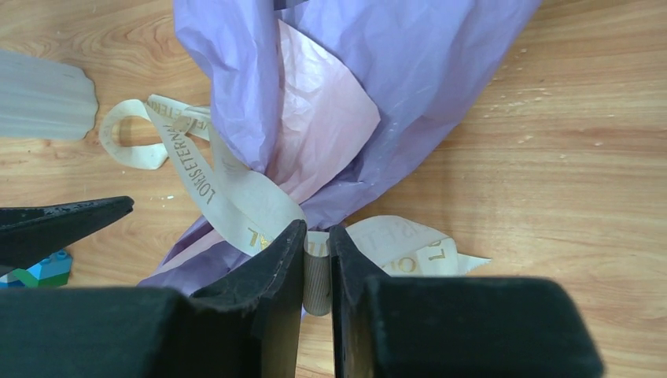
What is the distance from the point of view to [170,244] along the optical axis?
13.25 inches

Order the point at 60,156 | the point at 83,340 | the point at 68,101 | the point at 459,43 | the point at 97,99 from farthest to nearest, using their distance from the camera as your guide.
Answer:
the point at 60,156 > the point at 97,99 > the point at 68,101 > the point at 459,43 > the point at 83,340

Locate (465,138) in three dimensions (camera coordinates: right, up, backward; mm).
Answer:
(91, 32, -226)

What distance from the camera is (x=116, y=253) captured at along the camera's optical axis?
1.209 ft

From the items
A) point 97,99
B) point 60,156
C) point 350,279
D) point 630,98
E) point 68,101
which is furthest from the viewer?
point 60,156

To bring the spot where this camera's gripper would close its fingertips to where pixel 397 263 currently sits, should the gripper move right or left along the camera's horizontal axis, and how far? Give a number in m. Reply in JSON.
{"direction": "right", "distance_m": 0.052}

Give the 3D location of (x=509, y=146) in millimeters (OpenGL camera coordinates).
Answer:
(116, 26, -216)

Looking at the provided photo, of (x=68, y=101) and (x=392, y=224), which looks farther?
(x=68, y=101)

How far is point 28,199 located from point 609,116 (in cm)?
59.6

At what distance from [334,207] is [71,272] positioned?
388mm

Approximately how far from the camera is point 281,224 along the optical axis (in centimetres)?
19.2

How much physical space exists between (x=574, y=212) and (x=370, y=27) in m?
0.17

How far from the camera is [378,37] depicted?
174 mm

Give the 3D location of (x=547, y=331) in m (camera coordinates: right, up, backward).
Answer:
(0.020, -0.013, -0.031)

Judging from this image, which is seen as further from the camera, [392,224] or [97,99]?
[97,99]

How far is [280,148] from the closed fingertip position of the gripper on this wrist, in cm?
9.4

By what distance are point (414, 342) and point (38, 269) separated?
48.2 cm

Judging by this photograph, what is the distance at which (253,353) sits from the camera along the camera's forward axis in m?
0.06

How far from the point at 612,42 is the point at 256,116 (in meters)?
0.21

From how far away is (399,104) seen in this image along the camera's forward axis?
0.17m

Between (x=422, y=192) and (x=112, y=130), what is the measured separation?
32.4 centimetres

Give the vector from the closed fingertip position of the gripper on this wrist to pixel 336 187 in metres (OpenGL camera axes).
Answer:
(0.009, 0.018, -0.037)

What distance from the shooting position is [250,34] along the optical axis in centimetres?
18.9

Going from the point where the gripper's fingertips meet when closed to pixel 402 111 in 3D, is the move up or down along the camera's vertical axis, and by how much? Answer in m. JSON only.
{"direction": "up", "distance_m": 0.055}

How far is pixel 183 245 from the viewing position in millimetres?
248

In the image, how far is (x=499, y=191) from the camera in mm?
221

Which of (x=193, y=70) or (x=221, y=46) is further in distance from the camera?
(x=193, y=70)
